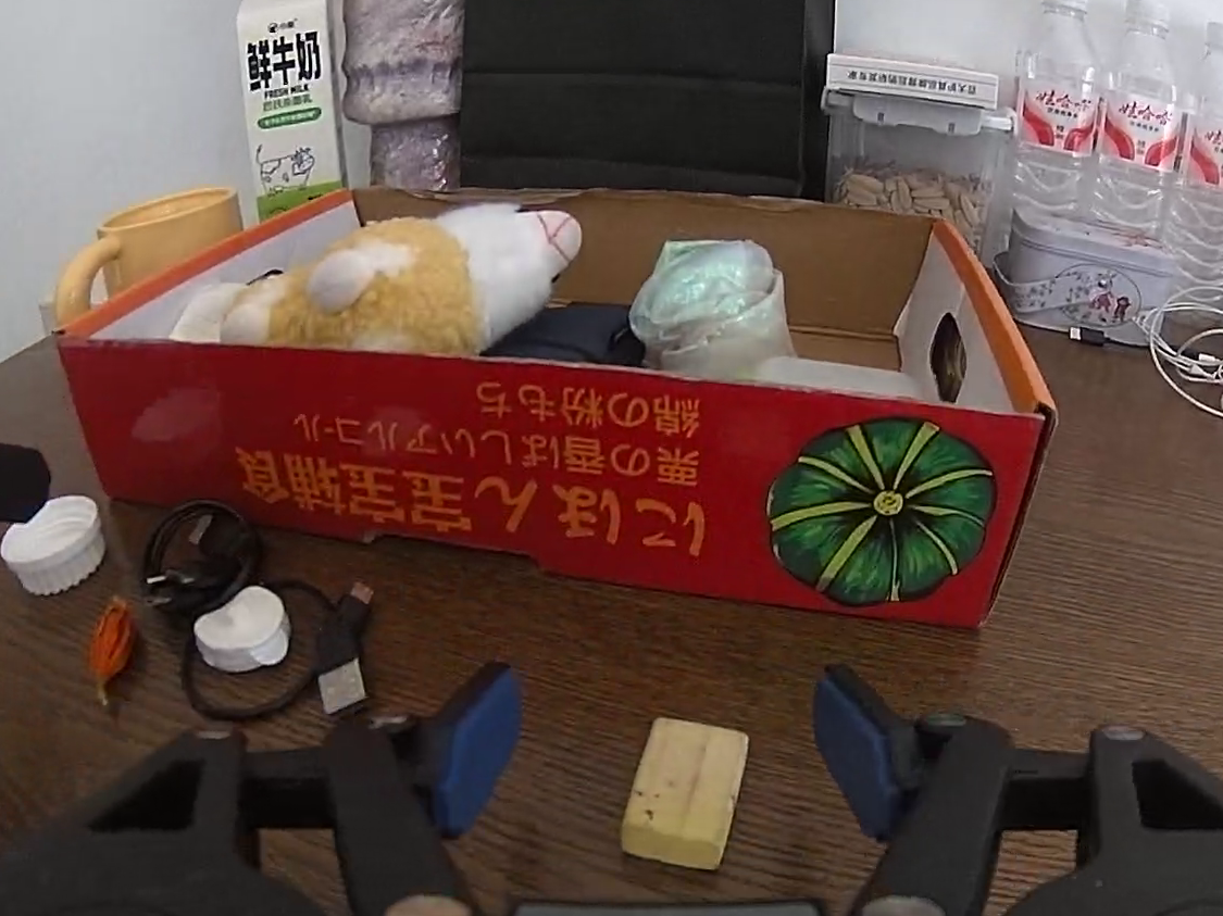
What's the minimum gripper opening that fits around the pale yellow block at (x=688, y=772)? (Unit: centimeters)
Probably around 2.2 cm.
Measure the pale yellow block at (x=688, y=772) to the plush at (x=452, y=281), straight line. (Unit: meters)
I'd say 0.161 m.
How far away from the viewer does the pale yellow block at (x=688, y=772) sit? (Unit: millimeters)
I'd say 167 mm.
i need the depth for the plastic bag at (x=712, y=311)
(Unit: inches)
Roughly 11.4 in.
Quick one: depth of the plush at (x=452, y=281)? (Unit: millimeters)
The plush at (x=452, y=281) sits about 239 mm away.
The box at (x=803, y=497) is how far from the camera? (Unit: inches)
It's about 8.2 in away.
